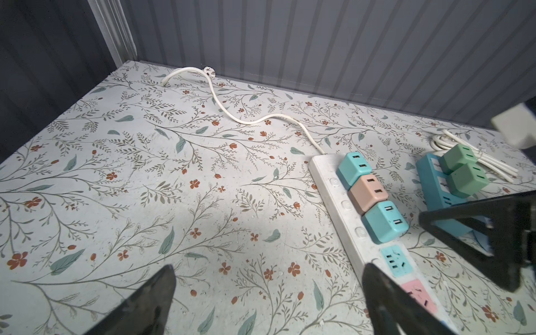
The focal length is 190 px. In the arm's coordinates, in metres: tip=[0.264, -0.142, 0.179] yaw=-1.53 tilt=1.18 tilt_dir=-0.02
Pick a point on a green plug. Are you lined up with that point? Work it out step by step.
Green plug: at (468, 180)
Spot straight below the gripper: (245, 314)
Offset right in the picture ≈ 0.361 m
Offset up in the picture ≈ 0.167 m
Picture right, in the arm's axes = (cos(yaw), sin(yaw)) = (cos(-1.53), sin(-1.53)) = (0.041, -0.999)
Picture up, in the arm's axes = (-sin(yaw), cos(yaw)) = (0.999, 0.041)
Move = offset right × picture right + offset up × picture up = 0.361 × (0.041, -0.999) + 0.167 × (0.999, 0.041) = (0.182, -0.354) m
Target = tip + move = (0.264, -0.142) + (0.182, -0.354) = (0.446, -0.496) m
Length of the move = √(0.182² + (-0.354)²) = 0.398 m
Lined up (within 0.02 m)? 0.398 ≥ 0.02, so no
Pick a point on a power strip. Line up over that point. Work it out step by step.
Power strip: at (388, 255)
Spot straight below the gripper: (245, 314)
Offset right in the picture ≈ 0.189 m
Offset up in the picture ≈ 0.059 m
Picture right, in the arm's axes = (cos(yaw), sin(yaw)) = (cos(-1.53), sin(-1.53)) = (0.041, -0.999)
Picture up, in the arm's axes = (-sin(yaw), cos(yaw)) = (0.999, 0.041)
Move = offset right × picture right + offset up × picture up = 0.189 × (0.041, -0.999) + 0.059 × (0.999, 0.041) = (0.067, -0.186) m
Target = tip + move = (0.264, -0.142) + (0.067, -0.186) = (0.331, -0.328) m
Length of the move = √(0.067² + (-0.186)²) = 0.198 m
Lined up already (within 0.02 m)? 0.198 ≥ 0.02, so no
